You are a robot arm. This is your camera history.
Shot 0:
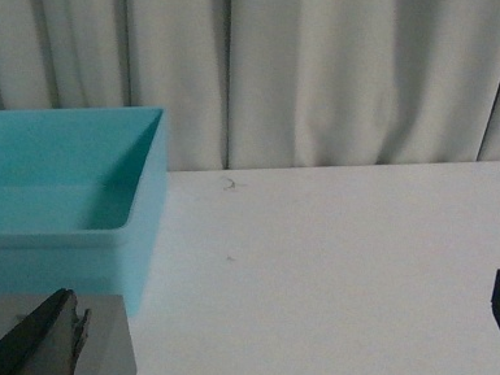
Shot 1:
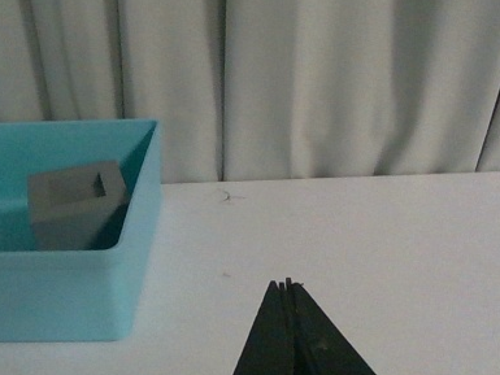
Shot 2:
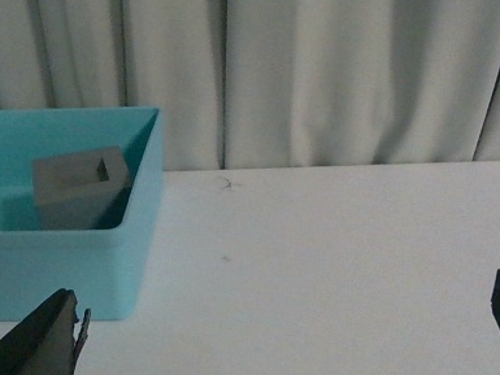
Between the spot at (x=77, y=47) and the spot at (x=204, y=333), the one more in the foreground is the spot at (x=204, y=333).
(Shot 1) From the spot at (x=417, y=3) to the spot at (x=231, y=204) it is 298 mm.
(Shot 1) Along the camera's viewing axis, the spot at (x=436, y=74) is 582 mm out.
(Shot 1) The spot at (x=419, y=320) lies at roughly 462 mm from the camera.
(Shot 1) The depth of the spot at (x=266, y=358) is 77 mm.
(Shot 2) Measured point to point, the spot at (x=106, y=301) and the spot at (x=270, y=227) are 200 mm apart.
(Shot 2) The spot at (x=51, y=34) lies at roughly 544 mm from the camera.
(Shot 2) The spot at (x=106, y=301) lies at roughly 429 mm from the camera.
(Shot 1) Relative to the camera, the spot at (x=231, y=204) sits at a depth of 610 mm.
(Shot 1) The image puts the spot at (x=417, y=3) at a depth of 549 mm.
